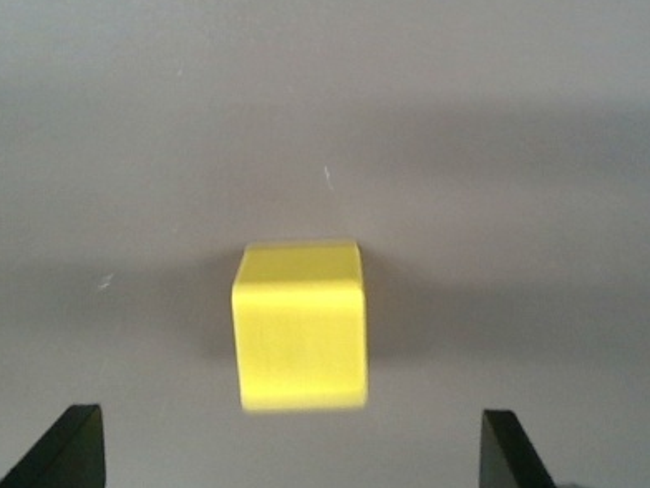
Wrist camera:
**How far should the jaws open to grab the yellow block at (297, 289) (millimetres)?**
50 mm

